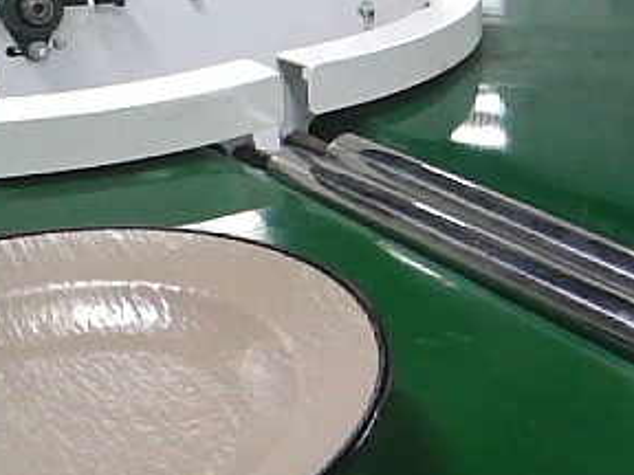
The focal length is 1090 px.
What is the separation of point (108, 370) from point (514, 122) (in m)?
0.380

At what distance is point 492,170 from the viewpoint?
2.055 feet

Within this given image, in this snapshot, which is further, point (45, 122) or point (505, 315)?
point (45, 122)

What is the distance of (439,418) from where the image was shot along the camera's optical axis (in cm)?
39.7

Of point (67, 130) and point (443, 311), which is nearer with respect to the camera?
point (443, 311)

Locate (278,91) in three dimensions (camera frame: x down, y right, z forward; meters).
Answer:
(-0.087, -0.022, 0.669)

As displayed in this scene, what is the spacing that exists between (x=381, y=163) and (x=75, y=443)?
31.7 cm

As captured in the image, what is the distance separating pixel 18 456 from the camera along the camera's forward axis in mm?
364

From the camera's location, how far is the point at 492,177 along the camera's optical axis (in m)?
0.620

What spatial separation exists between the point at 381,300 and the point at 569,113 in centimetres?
28.3

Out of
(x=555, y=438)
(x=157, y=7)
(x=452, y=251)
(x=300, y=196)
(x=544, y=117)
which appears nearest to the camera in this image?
(x=555, y=438)

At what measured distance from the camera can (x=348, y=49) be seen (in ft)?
2.311

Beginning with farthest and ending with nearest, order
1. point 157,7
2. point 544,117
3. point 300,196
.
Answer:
point 157,7 → point 544,117 → point 300,196

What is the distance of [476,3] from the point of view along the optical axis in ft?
2.679

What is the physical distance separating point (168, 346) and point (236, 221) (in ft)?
0.570

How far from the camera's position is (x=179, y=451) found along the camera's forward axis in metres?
0.357

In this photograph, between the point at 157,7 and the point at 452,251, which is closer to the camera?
the point at 452,251

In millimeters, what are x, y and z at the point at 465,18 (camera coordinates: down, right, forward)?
(-158, 107, 787)

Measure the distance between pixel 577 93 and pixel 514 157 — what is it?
12.4 cm

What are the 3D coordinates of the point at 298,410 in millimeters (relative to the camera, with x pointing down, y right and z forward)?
(56, -6, 350)

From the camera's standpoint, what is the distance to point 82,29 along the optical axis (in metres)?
1.116

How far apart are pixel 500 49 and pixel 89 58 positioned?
0.461m

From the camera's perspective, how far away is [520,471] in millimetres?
364
